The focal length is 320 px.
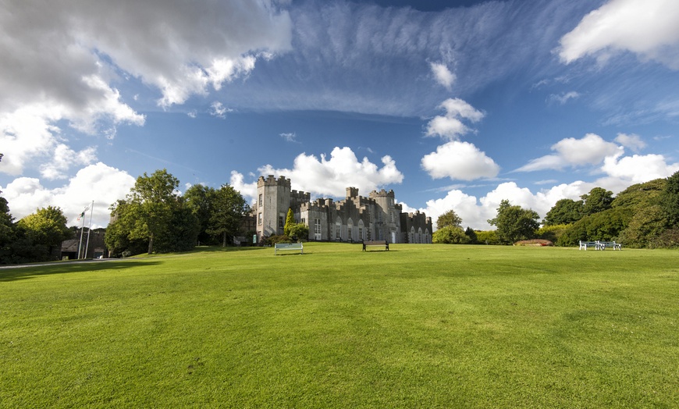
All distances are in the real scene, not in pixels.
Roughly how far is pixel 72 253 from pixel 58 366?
218 feet

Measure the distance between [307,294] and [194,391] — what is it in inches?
157

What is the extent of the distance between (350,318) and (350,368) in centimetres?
170

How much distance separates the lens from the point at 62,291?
8305 millimetres

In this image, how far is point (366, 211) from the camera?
58938 mm

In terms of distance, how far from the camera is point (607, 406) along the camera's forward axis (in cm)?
327

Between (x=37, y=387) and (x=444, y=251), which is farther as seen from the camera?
(x=444, y=251)

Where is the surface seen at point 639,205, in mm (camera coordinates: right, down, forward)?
(34300, 134, 36750)

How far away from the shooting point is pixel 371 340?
480cm

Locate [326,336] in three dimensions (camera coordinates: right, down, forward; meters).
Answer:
(-0.20, 2.03, 4.97)

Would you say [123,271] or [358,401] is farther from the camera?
[123,271]

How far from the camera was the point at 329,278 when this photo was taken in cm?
953

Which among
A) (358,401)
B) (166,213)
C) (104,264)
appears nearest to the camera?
(358,401)

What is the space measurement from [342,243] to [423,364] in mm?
35906

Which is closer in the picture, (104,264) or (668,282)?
(668,282)

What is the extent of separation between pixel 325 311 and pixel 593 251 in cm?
2073

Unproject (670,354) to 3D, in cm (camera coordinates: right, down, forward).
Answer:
(443, 201, 430)

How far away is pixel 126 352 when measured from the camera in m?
4.51

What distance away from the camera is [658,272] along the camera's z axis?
1020 centimetres

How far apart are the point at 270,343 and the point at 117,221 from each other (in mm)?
42489

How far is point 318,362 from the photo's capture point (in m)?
4.18

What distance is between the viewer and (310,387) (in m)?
3.64

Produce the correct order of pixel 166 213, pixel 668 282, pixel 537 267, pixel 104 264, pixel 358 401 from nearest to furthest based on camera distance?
pixel 358 401, pixel 668 282, pixel 537 267, pixel 104 264, pixel 166 213
